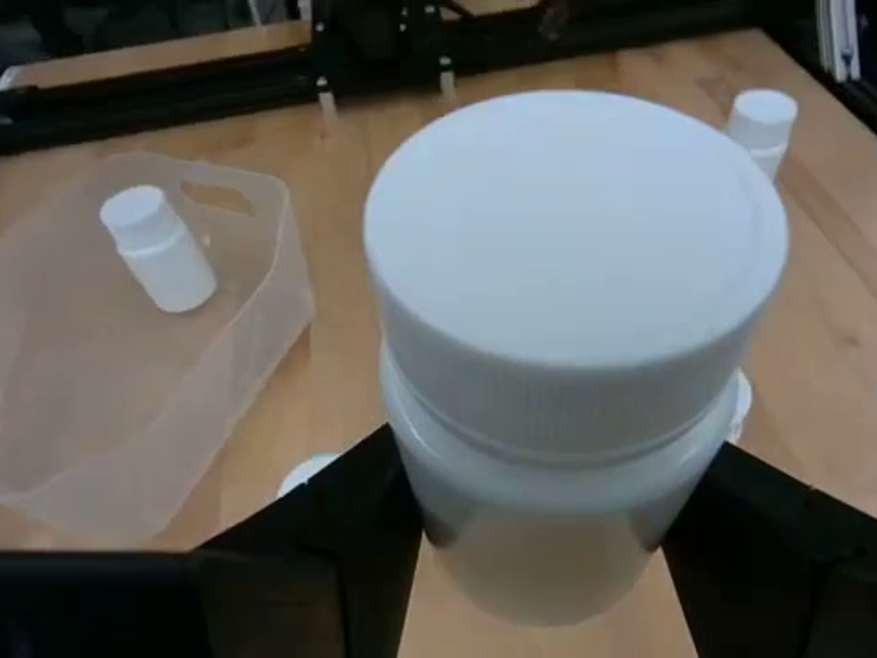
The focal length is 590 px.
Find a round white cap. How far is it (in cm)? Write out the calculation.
Location: (578, 222)
Endpoints: (373, 276), (779, 276)
Size in the image = 779 - 373 = 406 px
Real size ~ 3.4 cm
Depth = focal length * real size / size in the image = 590 * 3.4 / 406 = 4.9 cm
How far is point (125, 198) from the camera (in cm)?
33.2
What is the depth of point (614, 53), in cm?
53.6
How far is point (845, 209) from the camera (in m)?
0.387
